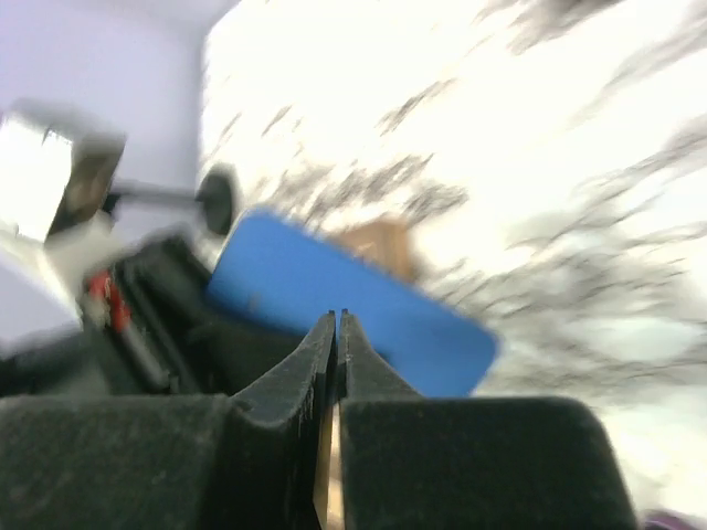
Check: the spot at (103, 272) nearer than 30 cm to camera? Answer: Yes
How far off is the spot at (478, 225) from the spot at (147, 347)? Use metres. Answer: About 0.232 m, straight-line.
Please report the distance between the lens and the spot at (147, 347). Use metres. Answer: 0.174 m.
